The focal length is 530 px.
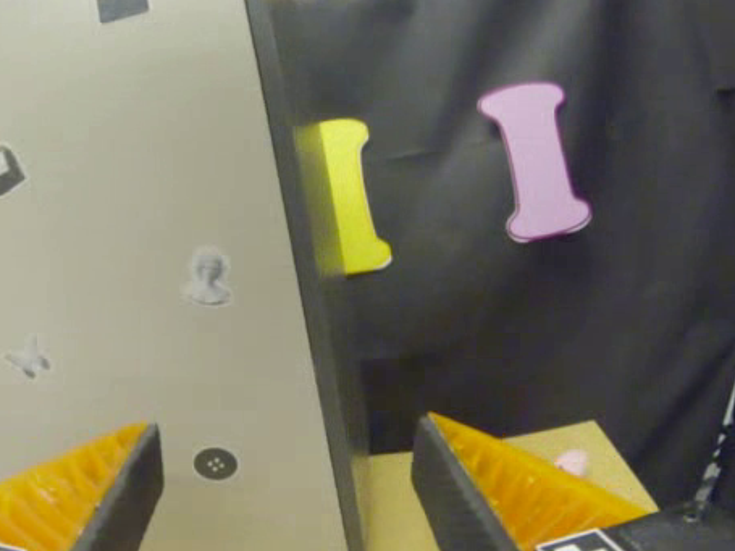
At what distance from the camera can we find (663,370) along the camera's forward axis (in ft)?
2.87

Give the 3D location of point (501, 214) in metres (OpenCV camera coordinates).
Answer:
(0.236, -0.116, 0.874)

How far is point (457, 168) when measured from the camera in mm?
867

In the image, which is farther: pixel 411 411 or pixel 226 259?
pixel 411 411

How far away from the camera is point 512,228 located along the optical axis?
2.875 ft

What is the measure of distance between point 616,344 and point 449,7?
75.9 cm

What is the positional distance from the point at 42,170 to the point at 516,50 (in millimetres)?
805

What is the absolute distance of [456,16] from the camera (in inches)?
32.04

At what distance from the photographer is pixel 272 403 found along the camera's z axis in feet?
1.35

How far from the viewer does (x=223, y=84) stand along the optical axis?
0.34 metres

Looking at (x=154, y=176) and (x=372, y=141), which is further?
(x=372, y=141)

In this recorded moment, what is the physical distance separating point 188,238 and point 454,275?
23.64 inches

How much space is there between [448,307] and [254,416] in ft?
1.80

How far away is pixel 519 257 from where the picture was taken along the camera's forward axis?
88.3 centimetres

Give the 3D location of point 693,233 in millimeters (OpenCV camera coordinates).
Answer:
(616, -69, 823)

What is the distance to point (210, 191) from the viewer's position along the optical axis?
36.4 cm

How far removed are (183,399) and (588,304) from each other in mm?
735

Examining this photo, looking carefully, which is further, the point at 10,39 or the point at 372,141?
the point at 372,141

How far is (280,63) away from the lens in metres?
0.34

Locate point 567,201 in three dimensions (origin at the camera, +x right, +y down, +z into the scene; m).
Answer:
(0.359, -0.139, 0.859)

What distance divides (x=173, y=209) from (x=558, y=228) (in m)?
0.70
